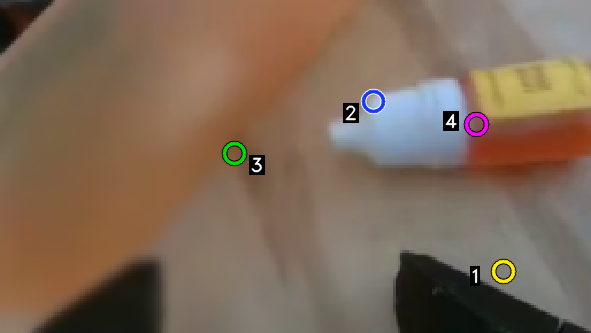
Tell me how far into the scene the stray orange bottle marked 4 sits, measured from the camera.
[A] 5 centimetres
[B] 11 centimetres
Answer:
B
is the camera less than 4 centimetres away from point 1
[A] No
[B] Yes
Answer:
A
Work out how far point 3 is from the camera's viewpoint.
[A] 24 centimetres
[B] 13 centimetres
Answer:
B
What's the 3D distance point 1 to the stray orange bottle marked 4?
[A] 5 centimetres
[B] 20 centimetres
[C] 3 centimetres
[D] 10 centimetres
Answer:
C
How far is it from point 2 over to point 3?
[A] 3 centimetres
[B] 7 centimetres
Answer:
A
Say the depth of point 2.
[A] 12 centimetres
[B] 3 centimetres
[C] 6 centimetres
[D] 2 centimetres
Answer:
A
